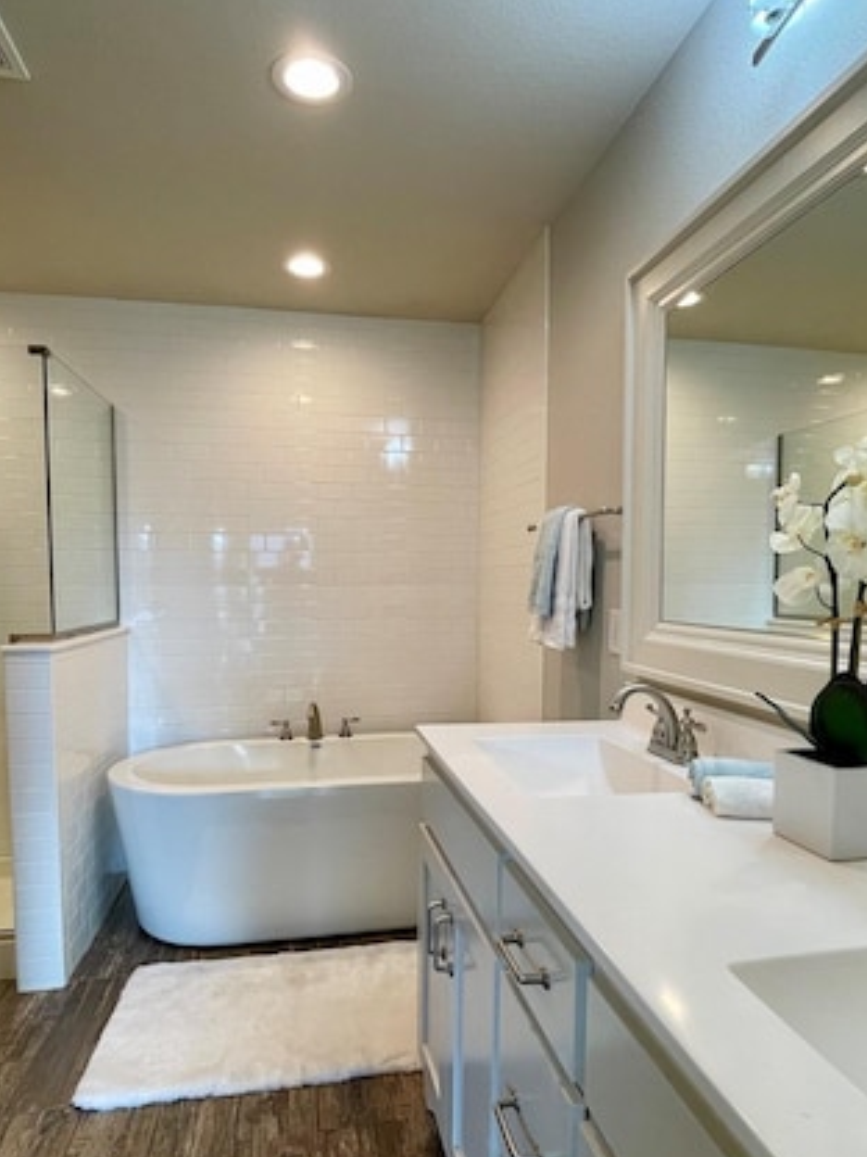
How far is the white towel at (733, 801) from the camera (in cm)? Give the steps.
Opposite edges: (701, 795), (773, 800)
Real size ≈ 11.0 cm
Size in pixels = √((773 − 701)² + (800 − 795)²) = 72 px
Focal length ≈ 720 px
Depth = focal length × real size / size in pixels = 720 × 11.0 / 72 = 110.0 cm
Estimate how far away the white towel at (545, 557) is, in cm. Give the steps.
Opposite edges: (552, 509), (536, 618)
Real size ≈ 33.3 cm
Size in pixels = √((552 − 536)² + (618 − 509)²) = 110 px
Depth = focal length × real size / size in pixels = 720 × 33.3 / 110 = 218.0 cm
